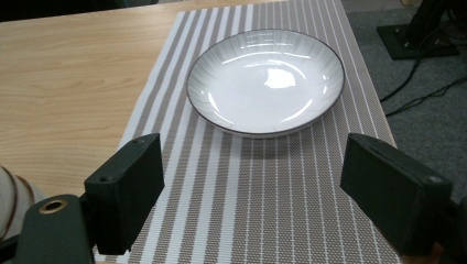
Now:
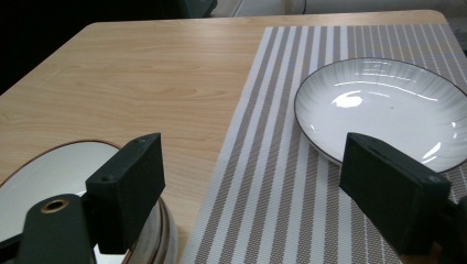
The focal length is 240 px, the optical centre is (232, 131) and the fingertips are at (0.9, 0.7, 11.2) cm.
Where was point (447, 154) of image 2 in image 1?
[317, 108]
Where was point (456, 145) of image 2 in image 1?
[324, 100]
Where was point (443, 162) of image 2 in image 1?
[313, 115]
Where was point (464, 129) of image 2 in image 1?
[332, 84]
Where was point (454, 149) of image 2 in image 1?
[322, 103]
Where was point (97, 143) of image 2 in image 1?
out of view
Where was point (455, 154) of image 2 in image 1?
[321, 107]
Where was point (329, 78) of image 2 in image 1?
[227, 53]
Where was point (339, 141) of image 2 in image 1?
[237, 112]
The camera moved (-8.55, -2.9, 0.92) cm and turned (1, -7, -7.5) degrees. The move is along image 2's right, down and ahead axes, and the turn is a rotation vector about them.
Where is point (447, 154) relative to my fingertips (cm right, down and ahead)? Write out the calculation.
In image 1: (317, 108)
Lens distortion: small
With the camera's turn undone = (317, 108) rotated by (-1, 7, 7.5) degrees = (354, 125)
Shift in x = 354 − 447 = -93 px
Pixels from centre = 354 − 232 = 122 px
Depth = (focal length × move right − pixels from centre × move ahead) ÷ shift = (240 × (-8.55) − 122 × 0.92) ÷ (-93) = (-2052 − 112.24) ÷ (-93) = -2164.24 ÷ (-93) = 23.3 cm
Right of the camera ≈ 21.1 cm
Down from the camera ≈ 2.2 cm
From the fingertips = (right, down, depth) − fingertips = (21.1, 2.2, 23.3) − (0.9, 0.7, 11.2) = (20.2, 1.5, 12.1) cm
Between the fingers? no
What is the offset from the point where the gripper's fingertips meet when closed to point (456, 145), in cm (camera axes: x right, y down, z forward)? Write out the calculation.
In image 1: (324, 100)
Lens distortion: small
With the camera's turn undone = (324, 100) rotated by (-1, 7, 7.5) degrees = (362, 118)
Shift in x = 362 − 456 = -94 px
Pixels from centre = 362 − 232 = 130 px
Depth = (focal length × move right − pixels from centre × move ahead) ÷ shift = (240 × (-8.55) − 130 × 0.92) ÷ (-94) = (-2052 − 119.6) ÷ (-94) = -2171.6 ÷ (-94) = 23.1 cm
Right of the camera = (x − centre x) × depth ÷ focal length = (456 − 232) × 23.1 ÷ 240 = 21.6 cm
Down from the camera = (y − centre y) × depth ÷ focal length = (145 − 131) × 23.1 ÷ 240 = 1.3 cm
From the fingertips = (right, down, depth) − fingertips = (21.6, 1.3, 23.1) − (0.9, 0.7, 11.2) = (20.7, 0.6, 11.9) cm
Between the fingers? no
